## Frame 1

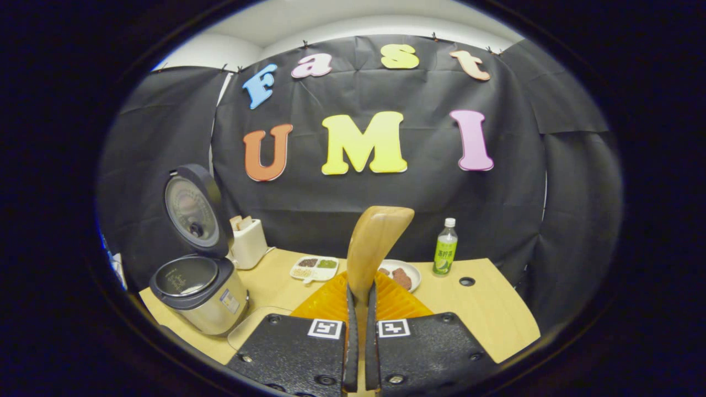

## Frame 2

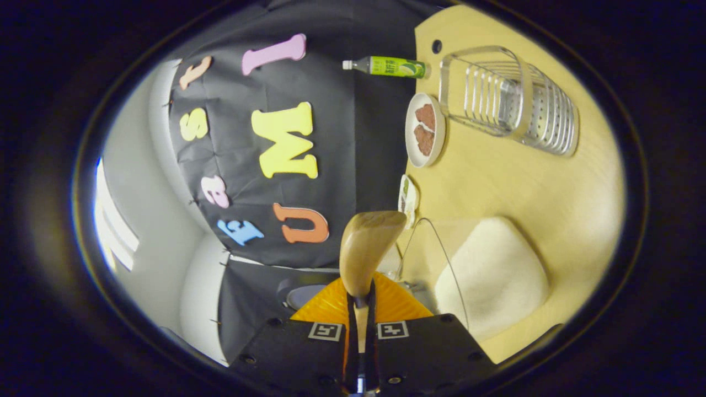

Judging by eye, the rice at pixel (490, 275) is 16 cm from the camera.
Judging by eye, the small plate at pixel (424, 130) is 39 cm from the camera.
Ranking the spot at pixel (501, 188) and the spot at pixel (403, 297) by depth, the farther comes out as the spot at pixel (501, 188).
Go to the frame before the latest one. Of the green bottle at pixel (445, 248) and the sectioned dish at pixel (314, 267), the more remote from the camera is the sectioned dish.
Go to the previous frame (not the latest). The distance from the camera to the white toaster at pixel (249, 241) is 57 cm.
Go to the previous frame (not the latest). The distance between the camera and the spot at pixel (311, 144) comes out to 76 cm.
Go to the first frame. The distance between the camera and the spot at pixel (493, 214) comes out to 62 cm.
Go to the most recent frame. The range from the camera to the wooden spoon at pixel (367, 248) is 8 cm.
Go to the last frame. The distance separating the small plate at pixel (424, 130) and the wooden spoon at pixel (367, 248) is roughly 42 cm.
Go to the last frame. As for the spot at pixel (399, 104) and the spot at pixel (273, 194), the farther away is the spot at pixel (273, 194).
